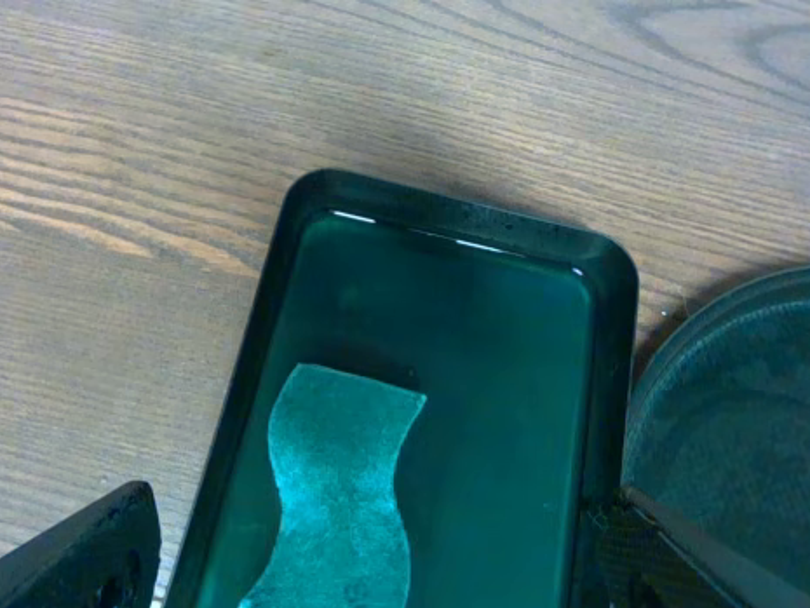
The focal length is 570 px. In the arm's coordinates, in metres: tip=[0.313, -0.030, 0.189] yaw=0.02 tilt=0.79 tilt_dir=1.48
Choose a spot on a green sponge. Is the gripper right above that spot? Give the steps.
Green sponge: at (333, 497)
Spot straight below the gripper: (333, 508)
Gap right in the image ≈ -0.001 m
Gap up in the image ≈ 0.004 m
Image right, in the arm's axes = (cos(yaw), sin(yaw)) = (cos(0.02), sin(0.02)) = (1.000, 0.020)
Image up, in the arm's axes = (-sin(yaw), cos(yaw)) = (-0.020, 1.000)
Move = gap right × image right + gap up × image up = -0.001 × (1.000, 0.020) + 0.004 × (-0.020, 1.000) = (-0.001, 0.004) m
Goal = tip + move = (0.313, -0.030) + (-0.001, 0.004) = (0.312, -0.026) m
Distance to move = √((-0.001)² + 0.004²) = 0.004 m
Lined up (within 0.02 m)? 0.004 < 0.02, so yes
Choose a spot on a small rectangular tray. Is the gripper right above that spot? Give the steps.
Small rectangular tray: at (518, 244)
Spot straight below the gripper: (333, 508)
Gap right in the image ≈ 0.100 m
Gap up in the image ≈ 0.143 m
Image right, in the arm's axes = (cos(yaw), sin(yaw)) = (cos(0.02), sin(0.02)) = (1.000, 0.020)
Image up, in the arm's axes = (-sin(yaw), cos(yaw)) = (-0.020, 1.000)
Move = gap right × image right + gap up × image up = 0.100 × (1.000, 0.020) + 0.143 × (-0.020, 1.000) = (0.097, 0.145) m
Goal = tip + move = (0.313, -0.030) + (0.097, 0.145) = (0.410, 0.115) m
Distance to move = √(0.097² + 0.145²) = 0.174 m
Lined up (within 0.02 m)? 0.174 ≥ 0.02, so no
